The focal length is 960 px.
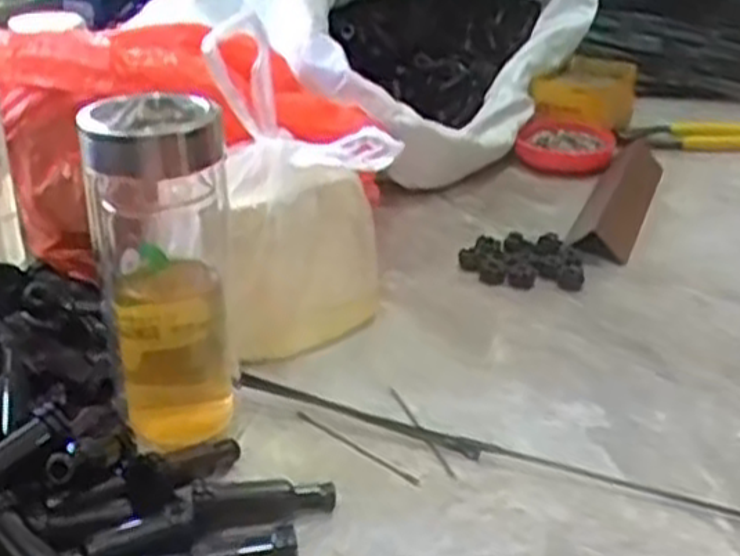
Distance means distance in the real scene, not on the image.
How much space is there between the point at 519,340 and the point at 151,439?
237mm

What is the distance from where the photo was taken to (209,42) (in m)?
0.552

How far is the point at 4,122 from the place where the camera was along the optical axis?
0.628 meters

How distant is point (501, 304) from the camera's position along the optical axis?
0.641m

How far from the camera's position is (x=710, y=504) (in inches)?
18.14

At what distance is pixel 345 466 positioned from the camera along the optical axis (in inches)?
19.26

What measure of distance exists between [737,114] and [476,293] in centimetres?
45.9

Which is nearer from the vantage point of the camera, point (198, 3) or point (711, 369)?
point (711, 369)

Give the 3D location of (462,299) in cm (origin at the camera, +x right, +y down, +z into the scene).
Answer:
(6.3, 1.5, 65.0)

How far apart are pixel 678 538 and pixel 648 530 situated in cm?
1.4

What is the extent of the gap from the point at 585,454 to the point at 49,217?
359 mm

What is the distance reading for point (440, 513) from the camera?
458 mm

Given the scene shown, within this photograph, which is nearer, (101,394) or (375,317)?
(101,394)

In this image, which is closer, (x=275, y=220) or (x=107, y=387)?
(x=107, y=387)

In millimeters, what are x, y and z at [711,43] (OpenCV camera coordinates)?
(380, -261, 1055)

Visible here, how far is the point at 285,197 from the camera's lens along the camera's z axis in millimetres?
549

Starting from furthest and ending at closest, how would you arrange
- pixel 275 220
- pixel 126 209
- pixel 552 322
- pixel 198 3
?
pixel 198 3
pixel 552 322
pixel 275 220
pixel 126 209

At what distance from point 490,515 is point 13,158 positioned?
1.244 ft

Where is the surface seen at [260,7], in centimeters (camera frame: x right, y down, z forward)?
(-9.4, -23.3, 83.2)

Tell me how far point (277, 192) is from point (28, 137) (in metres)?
0.180

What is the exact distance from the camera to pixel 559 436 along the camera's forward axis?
511 millimetres

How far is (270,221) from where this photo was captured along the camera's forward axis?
552 mm

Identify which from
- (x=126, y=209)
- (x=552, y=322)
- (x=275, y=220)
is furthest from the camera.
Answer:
(x=552, y=322)
